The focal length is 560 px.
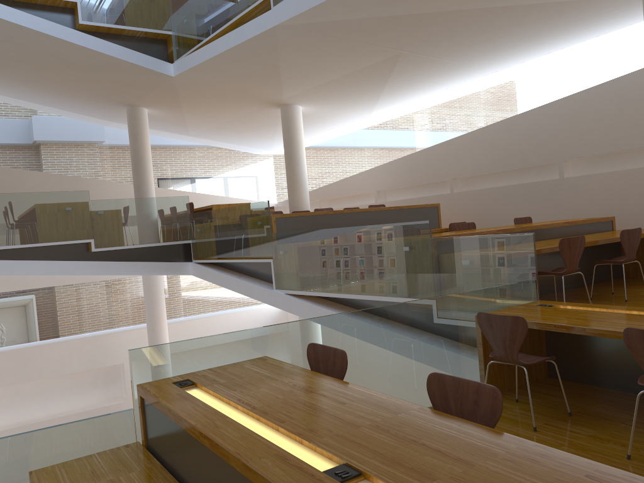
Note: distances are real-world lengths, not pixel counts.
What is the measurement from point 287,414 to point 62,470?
1238 mm

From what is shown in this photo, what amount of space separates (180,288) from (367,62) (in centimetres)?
824

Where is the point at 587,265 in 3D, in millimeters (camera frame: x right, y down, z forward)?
(3167, 282, 6663)

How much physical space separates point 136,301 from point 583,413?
1190 centimetres

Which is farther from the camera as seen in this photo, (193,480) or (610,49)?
(610,49)

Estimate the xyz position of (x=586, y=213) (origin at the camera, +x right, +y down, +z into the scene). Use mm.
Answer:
(3782, -400, 7976)

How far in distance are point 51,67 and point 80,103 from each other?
2259mm

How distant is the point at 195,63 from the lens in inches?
348

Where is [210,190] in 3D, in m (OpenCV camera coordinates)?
(-2.97, -1.35, 14.82)

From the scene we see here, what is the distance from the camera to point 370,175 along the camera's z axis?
39.5ft

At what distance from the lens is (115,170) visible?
1351cm

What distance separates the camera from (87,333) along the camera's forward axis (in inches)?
515

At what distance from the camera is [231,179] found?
597 inches

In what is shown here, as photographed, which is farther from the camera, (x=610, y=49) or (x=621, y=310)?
(x=610, y=49)

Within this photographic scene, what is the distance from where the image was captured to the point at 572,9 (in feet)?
22.0

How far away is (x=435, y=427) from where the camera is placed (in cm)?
195

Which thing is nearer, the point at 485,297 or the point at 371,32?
the point at 485,297

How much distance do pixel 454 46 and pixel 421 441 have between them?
7081 mm

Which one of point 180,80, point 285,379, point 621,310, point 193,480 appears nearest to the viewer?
point 193,480

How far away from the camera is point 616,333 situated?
3.19 m

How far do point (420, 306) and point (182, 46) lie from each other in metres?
7.15

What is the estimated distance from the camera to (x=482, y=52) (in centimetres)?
814

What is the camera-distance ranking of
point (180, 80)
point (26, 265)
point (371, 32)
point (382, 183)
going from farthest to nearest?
point (382, 183)
point (180, 80)
point (26, 265)
point (371, 32)
